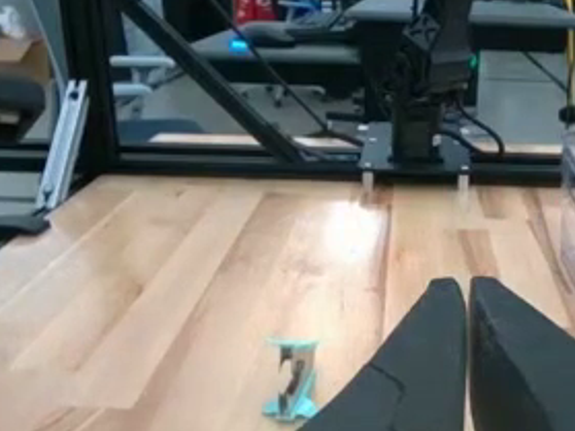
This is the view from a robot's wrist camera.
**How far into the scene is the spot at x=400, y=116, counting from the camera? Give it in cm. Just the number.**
73.6

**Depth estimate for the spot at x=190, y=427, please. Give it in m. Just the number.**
0.383

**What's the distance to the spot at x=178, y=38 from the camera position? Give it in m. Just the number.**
0.744

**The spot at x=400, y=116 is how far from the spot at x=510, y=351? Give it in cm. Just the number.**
67.9

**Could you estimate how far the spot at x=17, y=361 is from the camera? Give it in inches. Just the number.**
18.1

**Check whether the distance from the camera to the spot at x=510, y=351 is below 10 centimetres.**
Yes.

